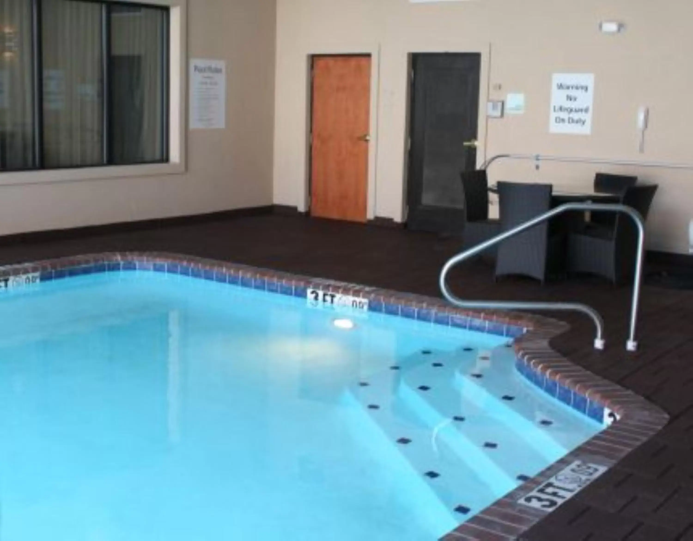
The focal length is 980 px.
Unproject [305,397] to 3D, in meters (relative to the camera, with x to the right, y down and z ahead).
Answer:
(-0.24, 0.74, 5.73)

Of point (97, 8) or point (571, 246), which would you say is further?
point (97, 8)

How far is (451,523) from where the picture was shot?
13.4 ft

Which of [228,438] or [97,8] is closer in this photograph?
[228,438]

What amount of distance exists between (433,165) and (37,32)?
4400 mm

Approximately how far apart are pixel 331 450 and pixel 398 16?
23.3 feet

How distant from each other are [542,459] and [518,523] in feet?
4.44

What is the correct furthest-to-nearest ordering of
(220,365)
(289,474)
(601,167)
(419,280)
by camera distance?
(601,167) → (419,280) → (220,365) → (289,474)

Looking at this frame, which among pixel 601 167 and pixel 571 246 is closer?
pixel 571 246

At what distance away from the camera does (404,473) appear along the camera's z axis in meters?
4.59

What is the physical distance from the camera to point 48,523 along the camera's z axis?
3.97 meters

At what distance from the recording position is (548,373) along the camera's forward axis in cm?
555

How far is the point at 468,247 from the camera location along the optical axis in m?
8.66

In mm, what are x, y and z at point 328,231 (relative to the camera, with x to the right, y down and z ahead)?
(-200, -433, 10922)

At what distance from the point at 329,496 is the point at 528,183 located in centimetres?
500

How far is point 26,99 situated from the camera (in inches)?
371

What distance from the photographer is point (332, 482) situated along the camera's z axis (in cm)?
447

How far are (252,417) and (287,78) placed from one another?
7.43m

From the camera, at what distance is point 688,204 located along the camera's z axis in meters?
9.21

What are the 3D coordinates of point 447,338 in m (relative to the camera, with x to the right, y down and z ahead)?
(0.72, 0.49, 7.00)

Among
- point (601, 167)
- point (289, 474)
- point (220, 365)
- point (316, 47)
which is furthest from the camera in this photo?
point (316, 47)

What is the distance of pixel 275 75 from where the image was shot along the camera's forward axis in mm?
12180

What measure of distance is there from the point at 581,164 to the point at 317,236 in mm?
2852
